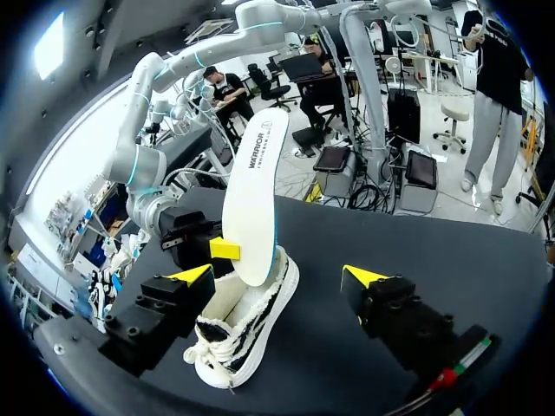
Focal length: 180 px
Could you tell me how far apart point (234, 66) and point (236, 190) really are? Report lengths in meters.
5.335 meters

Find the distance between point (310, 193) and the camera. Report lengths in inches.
57.1 inches

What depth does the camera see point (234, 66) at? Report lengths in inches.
151.9 inches

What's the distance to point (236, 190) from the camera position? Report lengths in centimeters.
23.8 centimeters

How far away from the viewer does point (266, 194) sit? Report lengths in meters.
0.213 meters

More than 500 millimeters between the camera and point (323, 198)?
yes

